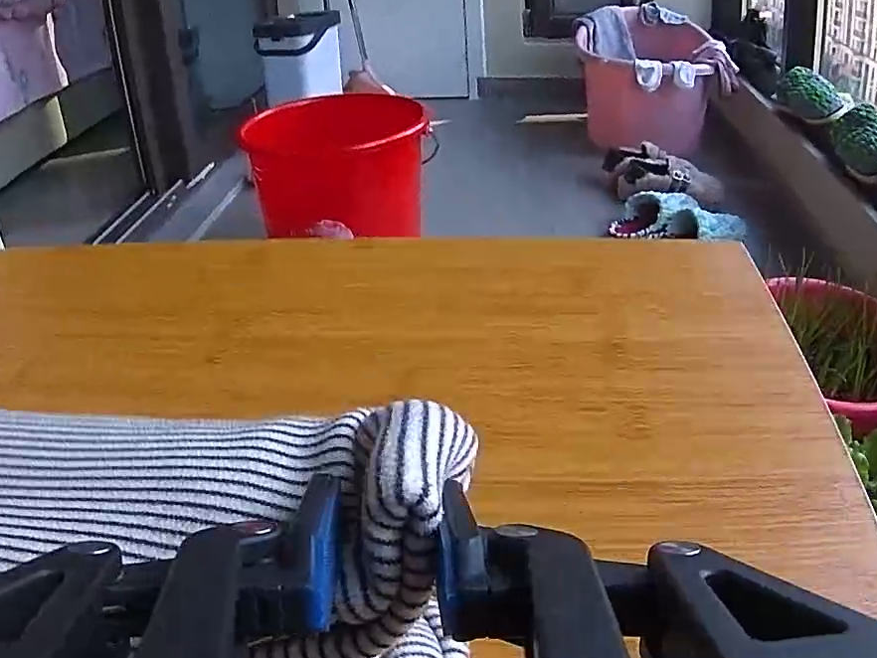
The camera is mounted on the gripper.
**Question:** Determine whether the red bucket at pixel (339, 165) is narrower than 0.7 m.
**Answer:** yes

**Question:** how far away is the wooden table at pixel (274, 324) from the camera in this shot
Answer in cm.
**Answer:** 33

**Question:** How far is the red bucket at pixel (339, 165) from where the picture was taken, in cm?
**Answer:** 116

